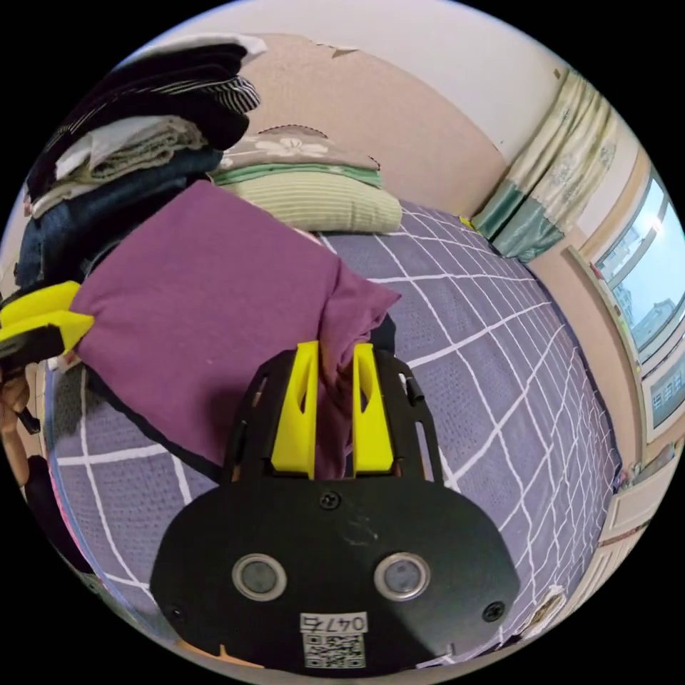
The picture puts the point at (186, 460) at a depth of 102 millimetres.
